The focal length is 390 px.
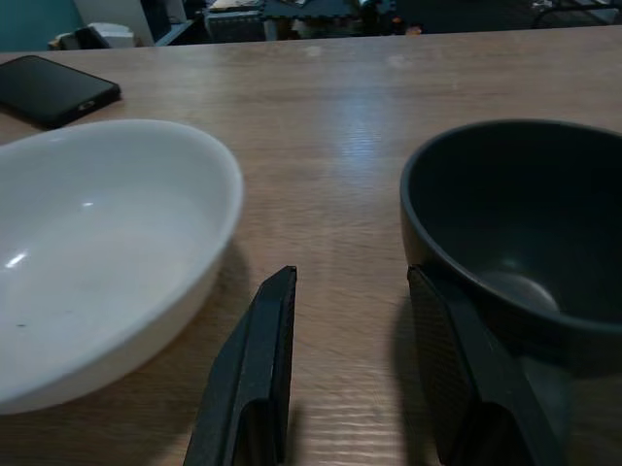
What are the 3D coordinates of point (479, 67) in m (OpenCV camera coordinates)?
(0.140, -0.136, 0.326)

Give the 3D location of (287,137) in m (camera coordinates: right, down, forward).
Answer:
(-0.016, -0.065, 0.270)

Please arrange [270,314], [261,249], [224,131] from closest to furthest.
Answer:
[270,314]
[261,249]
[224,131]

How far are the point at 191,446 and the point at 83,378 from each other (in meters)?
0.06

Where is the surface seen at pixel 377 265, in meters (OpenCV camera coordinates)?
(0.030, 0.015, 0.177)

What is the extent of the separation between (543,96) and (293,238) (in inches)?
8.60

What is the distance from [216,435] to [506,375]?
1.93 inches

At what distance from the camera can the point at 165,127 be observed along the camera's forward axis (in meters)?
0.18

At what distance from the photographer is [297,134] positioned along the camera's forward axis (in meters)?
0.27

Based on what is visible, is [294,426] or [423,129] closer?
[294,426]

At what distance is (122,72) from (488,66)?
33.6 centimetres

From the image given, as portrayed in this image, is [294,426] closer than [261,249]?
Yes

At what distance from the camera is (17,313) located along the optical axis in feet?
0.54

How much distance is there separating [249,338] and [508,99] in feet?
0.93

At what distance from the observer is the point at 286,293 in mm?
88

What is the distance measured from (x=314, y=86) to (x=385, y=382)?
257 mm

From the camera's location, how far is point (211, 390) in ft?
0.23

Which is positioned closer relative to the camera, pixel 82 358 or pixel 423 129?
pixel 82 358

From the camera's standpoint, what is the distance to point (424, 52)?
1.187 ft

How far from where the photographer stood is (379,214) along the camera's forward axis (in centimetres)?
20.3

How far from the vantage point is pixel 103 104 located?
0.33m

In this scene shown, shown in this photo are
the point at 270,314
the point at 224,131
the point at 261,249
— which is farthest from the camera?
the point at 224,131

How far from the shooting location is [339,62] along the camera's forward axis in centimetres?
36.1
